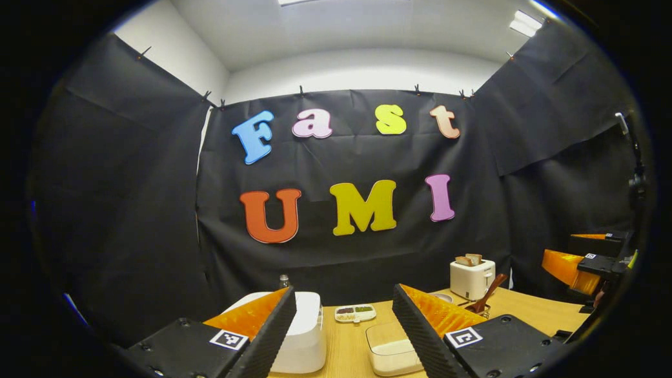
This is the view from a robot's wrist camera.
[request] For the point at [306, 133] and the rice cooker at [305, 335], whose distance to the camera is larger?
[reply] the point at [306, 133]
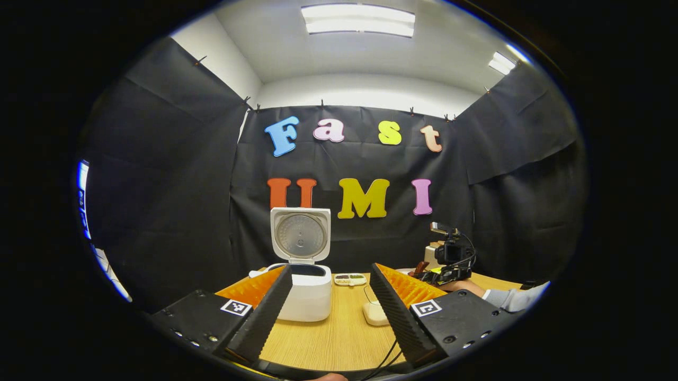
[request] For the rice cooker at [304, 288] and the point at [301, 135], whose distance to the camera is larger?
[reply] the point at [301, 135]
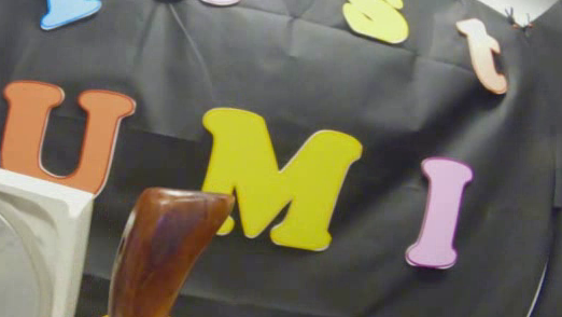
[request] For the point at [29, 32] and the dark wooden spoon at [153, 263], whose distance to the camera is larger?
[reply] the point at [29, 32]
